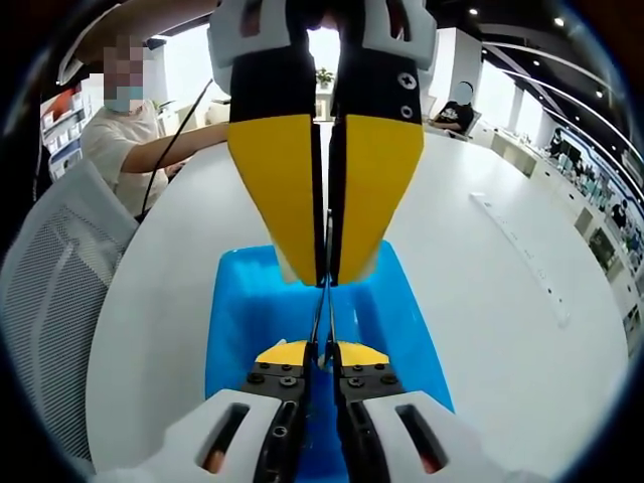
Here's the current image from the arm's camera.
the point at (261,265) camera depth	0.14 m
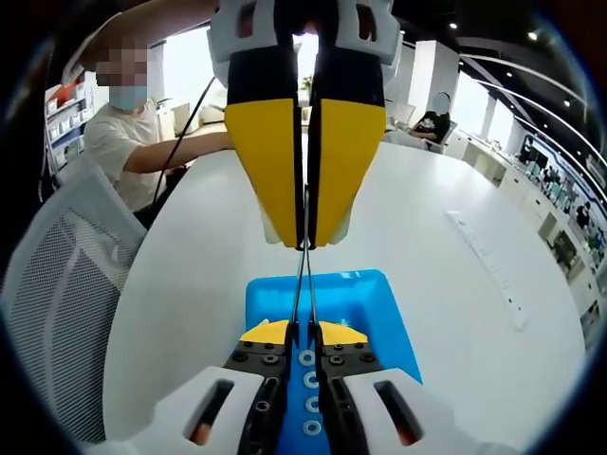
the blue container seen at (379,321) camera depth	0.16 m
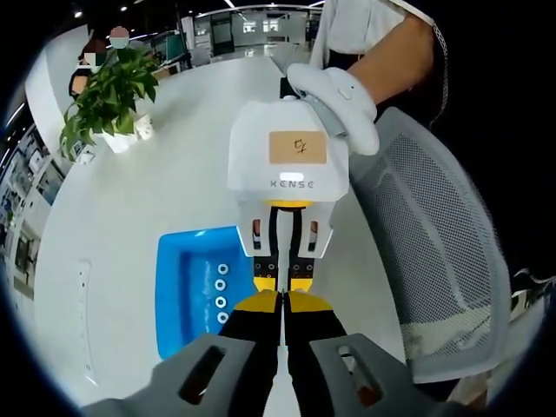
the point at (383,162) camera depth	0.29 m
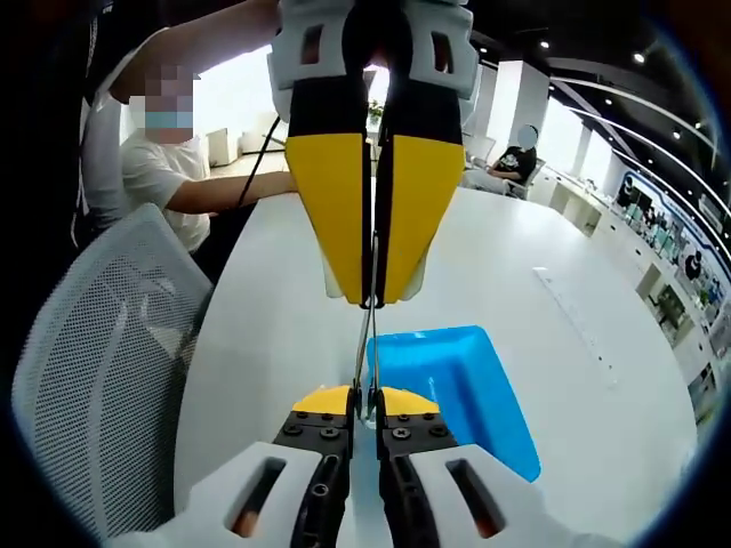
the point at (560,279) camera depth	0.41 m
